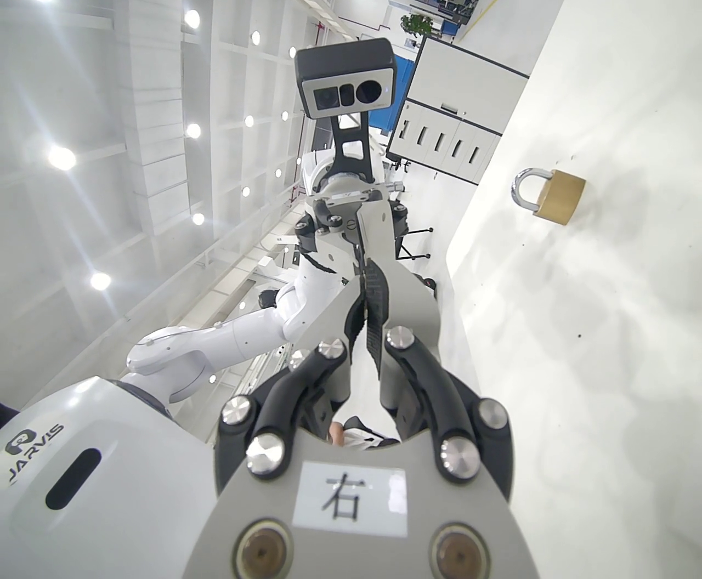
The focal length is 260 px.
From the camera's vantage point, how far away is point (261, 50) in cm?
427.5

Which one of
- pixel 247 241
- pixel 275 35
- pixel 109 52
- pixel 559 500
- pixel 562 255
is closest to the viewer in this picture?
pixel 559 500

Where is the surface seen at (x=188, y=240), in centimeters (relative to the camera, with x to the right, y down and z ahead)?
(-269.7, -49.7, 438.0)

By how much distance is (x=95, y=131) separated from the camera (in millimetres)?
2564

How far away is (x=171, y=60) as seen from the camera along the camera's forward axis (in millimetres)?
2939

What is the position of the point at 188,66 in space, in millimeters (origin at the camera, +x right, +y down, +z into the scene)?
(-2046, -2617, 3204)

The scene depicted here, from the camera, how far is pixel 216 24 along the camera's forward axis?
3306 millimetres

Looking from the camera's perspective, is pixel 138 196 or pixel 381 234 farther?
pixel 138 196

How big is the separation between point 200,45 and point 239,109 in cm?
115.0

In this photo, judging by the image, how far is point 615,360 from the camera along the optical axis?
15.5cm

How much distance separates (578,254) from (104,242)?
432.1 cm

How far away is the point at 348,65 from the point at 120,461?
1.608 ft

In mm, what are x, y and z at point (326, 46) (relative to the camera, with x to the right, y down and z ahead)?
(-14, -149, 170)

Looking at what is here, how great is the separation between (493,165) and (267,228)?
6222mm

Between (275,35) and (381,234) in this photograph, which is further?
(275,35)

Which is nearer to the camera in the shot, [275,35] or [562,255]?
[562,255]

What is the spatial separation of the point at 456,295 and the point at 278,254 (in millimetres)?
5807

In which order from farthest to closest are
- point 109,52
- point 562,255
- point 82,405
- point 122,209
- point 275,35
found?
point 275,35, point 122,209, point 109,52, point 82,405, point 562,255

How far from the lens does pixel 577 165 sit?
24.3 centimetres

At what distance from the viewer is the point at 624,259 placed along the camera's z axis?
0.169m

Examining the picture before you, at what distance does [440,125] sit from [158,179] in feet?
11.862

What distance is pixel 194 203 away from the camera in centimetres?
424.1

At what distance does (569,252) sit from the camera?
0.736 ft
